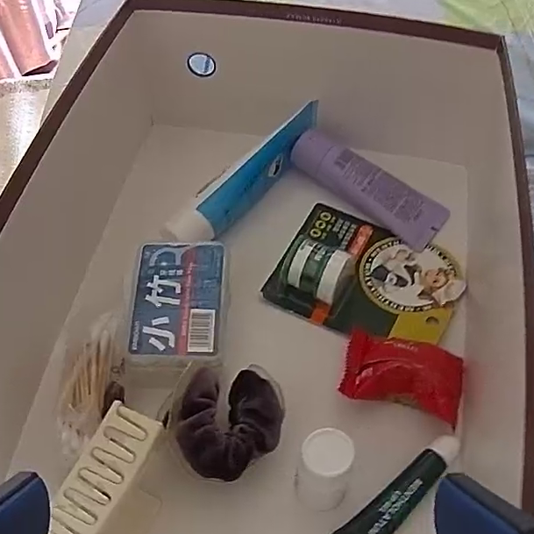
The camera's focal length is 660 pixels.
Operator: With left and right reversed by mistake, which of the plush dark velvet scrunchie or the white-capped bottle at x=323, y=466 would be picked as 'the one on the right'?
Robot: the plush dark velvet scrunchie
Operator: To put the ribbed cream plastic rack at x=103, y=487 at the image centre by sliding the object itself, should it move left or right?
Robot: right
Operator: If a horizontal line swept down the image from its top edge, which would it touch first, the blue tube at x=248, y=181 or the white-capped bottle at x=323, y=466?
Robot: the blue tube
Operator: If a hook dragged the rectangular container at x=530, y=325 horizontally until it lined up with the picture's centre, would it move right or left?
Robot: left
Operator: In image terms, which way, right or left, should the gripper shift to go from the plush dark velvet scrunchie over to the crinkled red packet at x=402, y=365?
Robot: right
